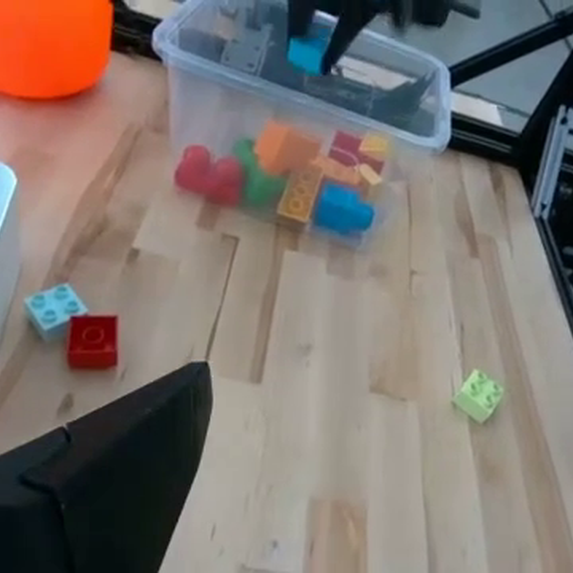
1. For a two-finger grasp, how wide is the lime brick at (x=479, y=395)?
1.3 inches, roughly.
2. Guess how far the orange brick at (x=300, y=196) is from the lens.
Looks like 19.9 inches.
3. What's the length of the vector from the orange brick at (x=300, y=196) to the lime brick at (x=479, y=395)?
Close to 9.9 inches.
